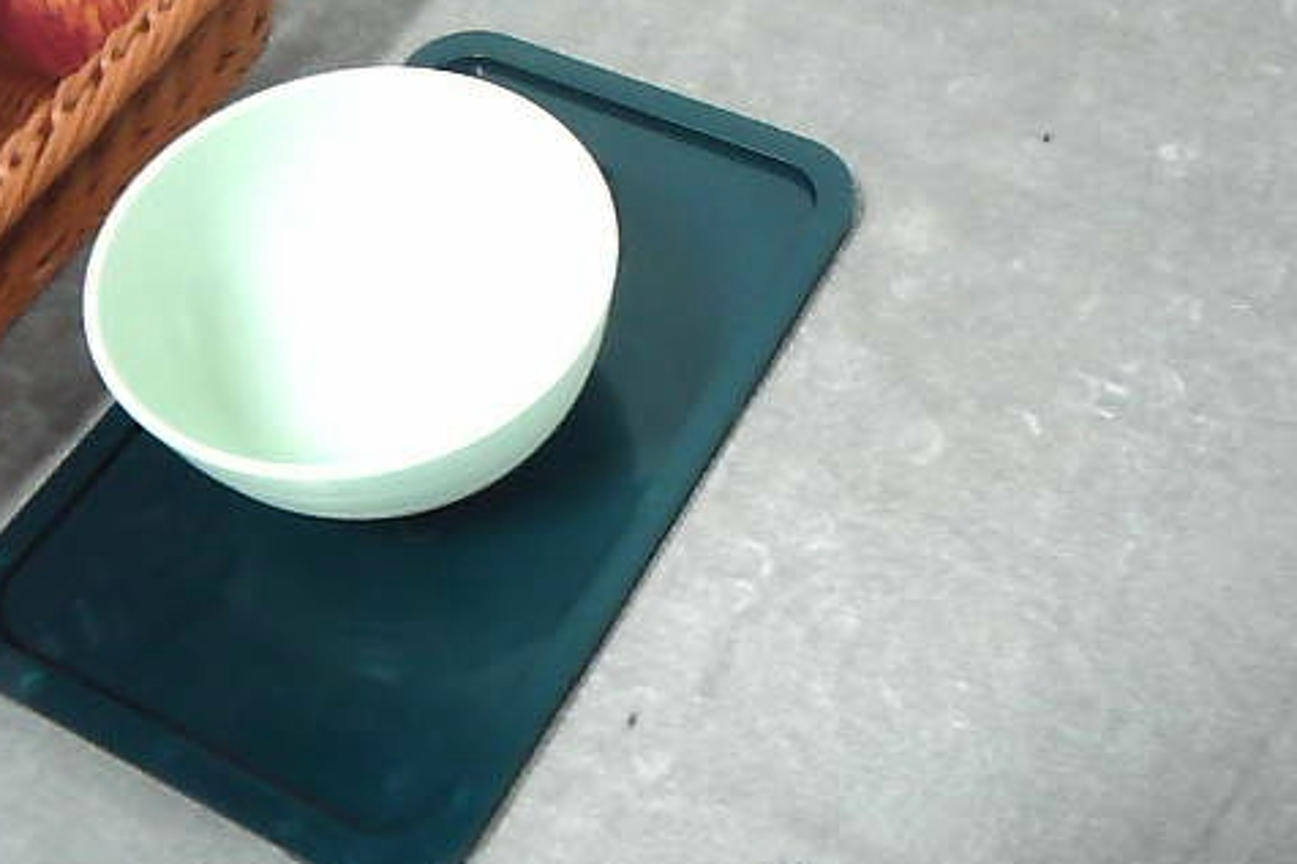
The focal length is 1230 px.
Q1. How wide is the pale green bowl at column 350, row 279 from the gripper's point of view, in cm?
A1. 12.9 cm

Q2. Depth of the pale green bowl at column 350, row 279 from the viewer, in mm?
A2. 357 mm

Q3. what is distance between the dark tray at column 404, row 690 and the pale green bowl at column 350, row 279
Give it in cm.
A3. 12.4 cm

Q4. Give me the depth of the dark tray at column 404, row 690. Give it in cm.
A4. 32.2 cm

